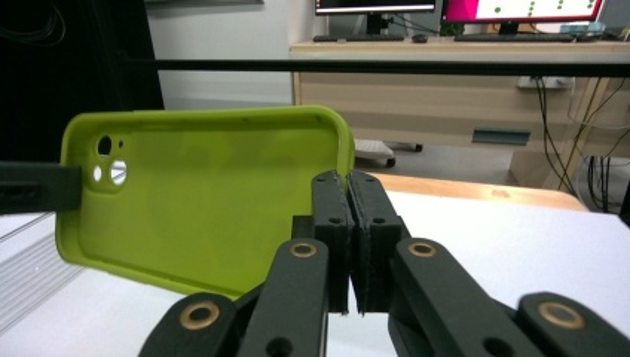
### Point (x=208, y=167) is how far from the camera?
Close to 6 inches.

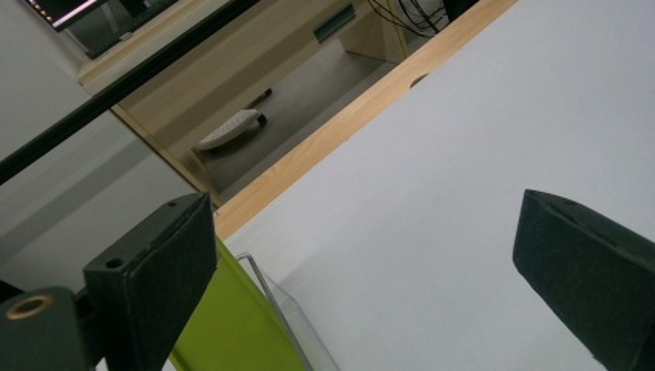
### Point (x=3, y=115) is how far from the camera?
Close to 39 inches.

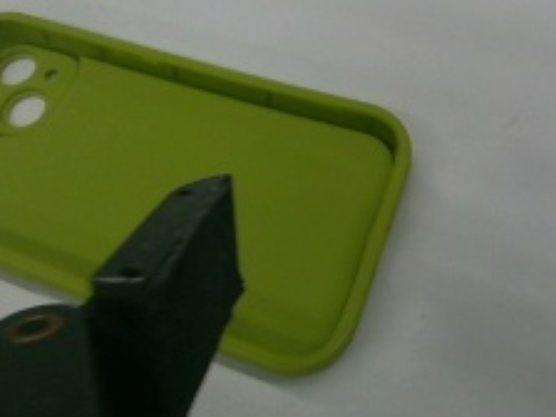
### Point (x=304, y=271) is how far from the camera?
Close to 6 inches.

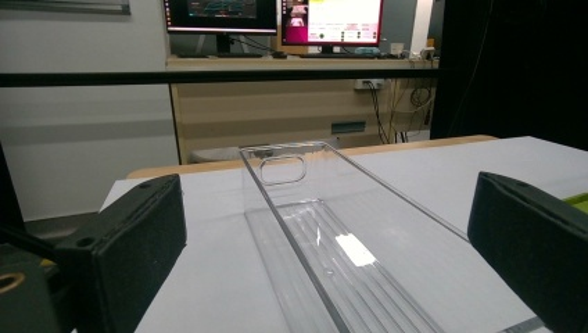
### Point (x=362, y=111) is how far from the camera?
Close to 66 inches.

